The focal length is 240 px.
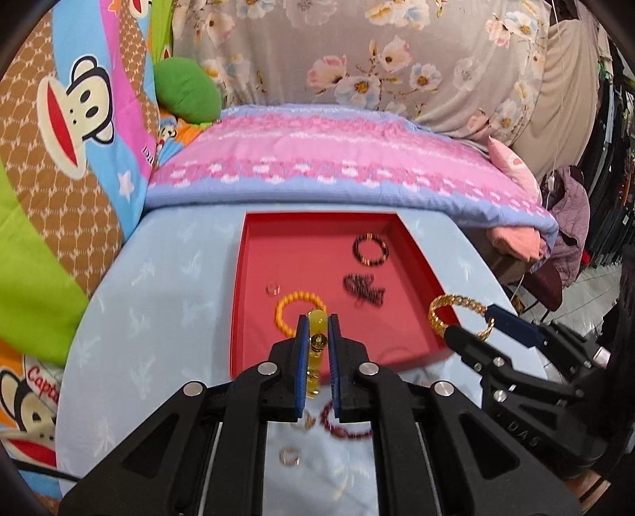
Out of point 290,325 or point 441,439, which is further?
point 290,325

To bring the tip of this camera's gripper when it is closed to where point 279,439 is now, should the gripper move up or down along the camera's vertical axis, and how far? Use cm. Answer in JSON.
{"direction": "down", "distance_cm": 13.4}

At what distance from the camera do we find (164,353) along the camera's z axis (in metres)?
0.22

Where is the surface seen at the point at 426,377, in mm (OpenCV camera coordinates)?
(123, 135, 233)

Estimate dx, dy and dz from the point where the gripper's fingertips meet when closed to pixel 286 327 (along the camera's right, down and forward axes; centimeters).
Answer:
(-3.5, 4.3, 13.4)

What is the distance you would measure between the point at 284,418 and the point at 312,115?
3.433 ft

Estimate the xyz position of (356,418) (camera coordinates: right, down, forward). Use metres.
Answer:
(0.012, 0.050, 0.064)

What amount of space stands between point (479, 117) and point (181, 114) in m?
1.32

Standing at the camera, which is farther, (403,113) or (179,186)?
(403,113)

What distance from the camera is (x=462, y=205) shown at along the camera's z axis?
0.49 m

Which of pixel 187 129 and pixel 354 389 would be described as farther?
pixel 187 129

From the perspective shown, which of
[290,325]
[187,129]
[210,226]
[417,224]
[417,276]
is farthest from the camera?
[187,129]

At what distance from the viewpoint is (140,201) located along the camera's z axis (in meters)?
0.38

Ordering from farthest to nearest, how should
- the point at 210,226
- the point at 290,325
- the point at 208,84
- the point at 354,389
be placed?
the point at 208,84 → the point at 210,226 → the point at 290,325 → the point at 354,389

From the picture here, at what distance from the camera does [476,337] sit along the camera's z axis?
0.12 meters

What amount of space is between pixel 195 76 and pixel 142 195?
585mm

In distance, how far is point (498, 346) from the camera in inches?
10.18

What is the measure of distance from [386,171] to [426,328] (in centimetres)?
40.1

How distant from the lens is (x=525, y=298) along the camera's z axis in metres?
1.09

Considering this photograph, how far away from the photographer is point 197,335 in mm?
249

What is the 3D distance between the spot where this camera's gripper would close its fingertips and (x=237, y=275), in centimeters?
15.3

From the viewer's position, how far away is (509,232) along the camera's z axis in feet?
1.66

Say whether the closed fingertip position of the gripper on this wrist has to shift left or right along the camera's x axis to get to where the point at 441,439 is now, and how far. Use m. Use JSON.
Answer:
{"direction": "right", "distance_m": 0.033}

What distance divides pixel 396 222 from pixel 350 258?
3.90 inches

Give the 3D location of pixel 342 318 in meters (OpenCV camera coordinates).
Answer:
(0.029, 0.072, 0.285)

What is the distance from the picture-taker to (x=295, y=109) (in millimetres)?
935

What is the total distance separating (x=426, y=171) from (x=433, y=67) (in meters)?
0.73
